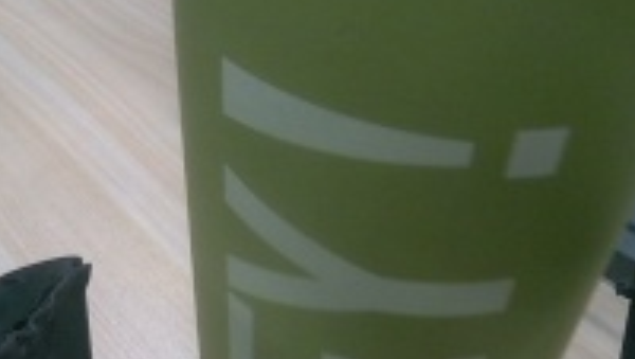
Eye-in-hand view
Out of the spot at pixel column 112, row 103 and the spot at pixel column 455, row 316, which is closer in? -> The spot at pixel column 455, row 316, by the look of it.
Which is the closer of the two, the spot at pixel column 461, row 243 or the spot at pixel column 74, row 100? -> The spot at pixel column 461, row 243 sits closer.
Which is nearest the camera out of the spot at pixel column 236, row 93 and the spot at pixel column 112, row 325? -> The spot at pixel column 236, row 93 is nearer.
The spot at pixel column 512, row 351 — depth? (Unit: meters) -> 0.100 m.
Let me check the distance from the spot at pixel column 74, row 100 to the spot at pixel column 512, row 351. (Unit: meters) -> That's roughly 0.273 m.
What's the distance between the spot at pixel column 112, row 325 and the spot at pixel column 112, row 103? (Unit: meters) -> My estimate is 0.137 m.
